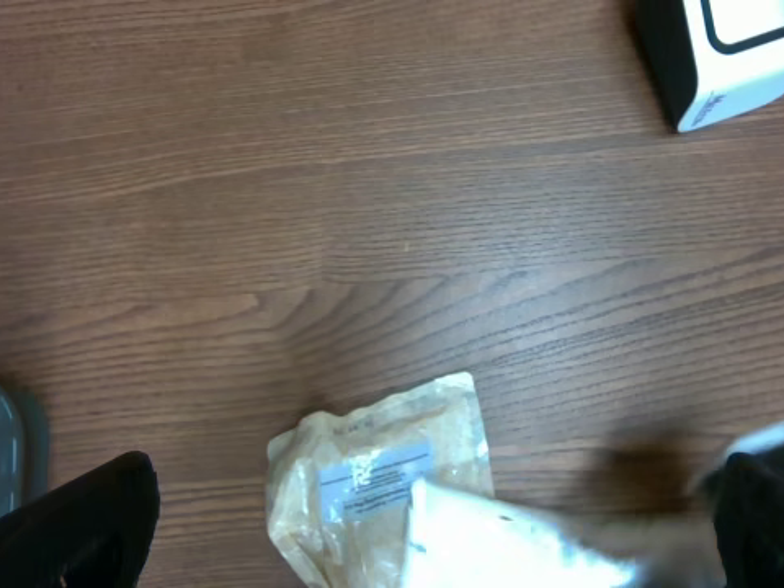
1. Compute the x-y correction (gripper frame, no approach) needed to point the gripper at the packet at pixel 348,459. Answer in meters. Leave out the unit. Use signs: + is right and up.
-0.050, -0.167
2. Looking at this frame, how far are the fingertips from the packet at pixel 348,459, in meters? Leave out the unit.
0.253
